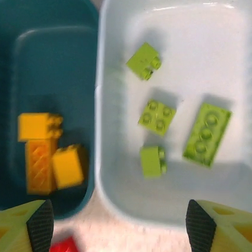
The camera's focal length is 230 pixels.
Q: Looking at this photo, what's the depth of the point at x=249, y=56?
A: 9.8 in, roughly.
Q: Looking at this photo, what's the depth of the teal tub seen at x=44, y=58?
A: 12.2 in, roughly.
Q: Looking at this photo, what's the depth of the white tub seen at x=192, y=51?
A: 10.5 in, roughly.
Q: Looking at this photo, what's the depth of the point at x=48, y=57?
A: 12.1 in, roughly.
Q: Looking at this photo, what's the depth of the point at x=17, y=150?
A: 12.5 in, roughly.
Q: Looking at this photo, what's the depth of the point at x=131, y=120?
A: 11.0 in, roughly.
